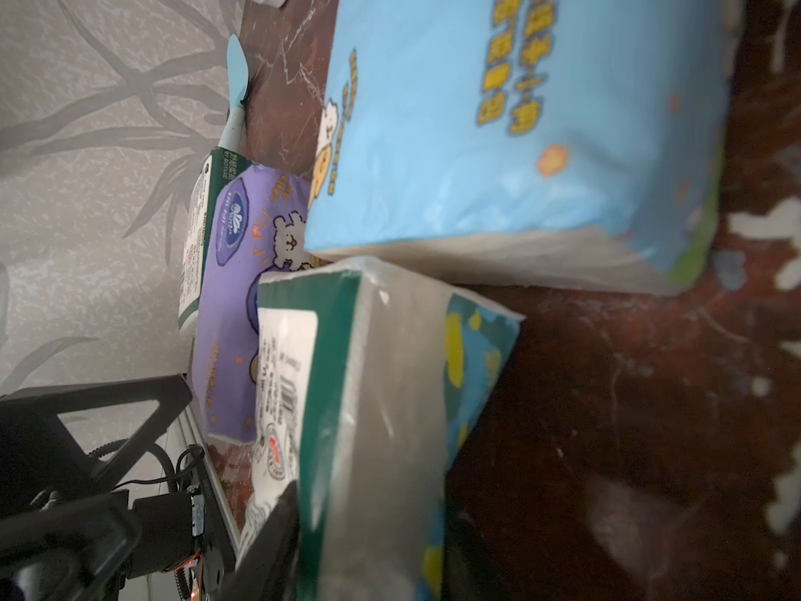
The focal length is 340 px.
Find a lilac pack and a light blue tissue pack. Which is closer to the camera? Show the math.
Lilac pack: pixel (256, 245), depth ≈ 16.3 cm
Light blue tissue pack: pixel (523, 126), depth ≈ 5.2 cm
Compare the depths: 5.2 < 16.3
Answer: light blue tissue pack
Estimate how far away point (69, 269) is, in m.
0.52
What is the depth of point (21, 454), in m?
0.16
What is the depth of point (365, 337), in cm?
6.6
